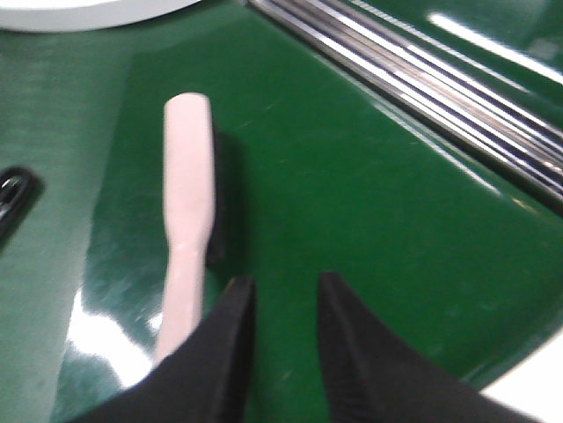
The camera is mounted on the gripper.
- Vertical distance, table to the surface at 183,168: 55 millimeters
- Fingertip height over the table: 209 millimeters
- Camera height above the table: 327 millimeters
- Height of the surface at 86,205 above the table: 0 millimeters
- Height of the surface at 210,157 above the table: 51 millimeters
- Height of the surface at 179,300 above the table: 73 millimeters
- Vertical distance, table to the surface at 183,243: 62 millimeters
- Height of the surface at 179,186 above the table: 55 millimeters
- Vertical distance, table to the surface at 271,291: 0 millimeters
